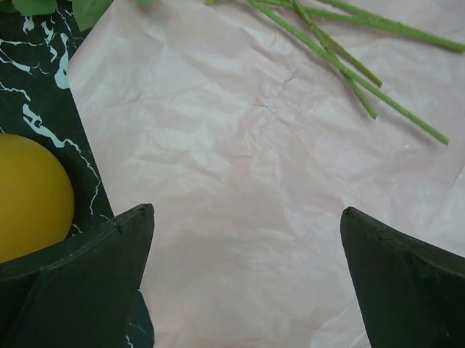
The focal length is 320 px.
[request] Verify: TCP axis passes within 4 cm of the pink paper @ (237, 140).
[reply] No.
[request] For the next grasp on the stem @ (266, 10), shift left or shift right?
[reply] right
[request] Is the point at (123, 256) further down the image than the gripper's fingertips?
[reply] Yes.
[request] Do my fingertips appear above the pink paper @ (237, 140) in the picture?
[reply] No.
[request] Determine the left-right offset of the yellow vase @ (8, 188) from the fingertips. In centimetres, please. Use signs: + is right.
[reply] -16.5
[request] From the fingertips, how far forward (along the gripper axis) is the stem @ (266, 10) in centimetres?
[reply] 19.3
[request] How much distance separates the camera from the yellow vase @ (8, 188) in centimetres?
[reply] 21.7
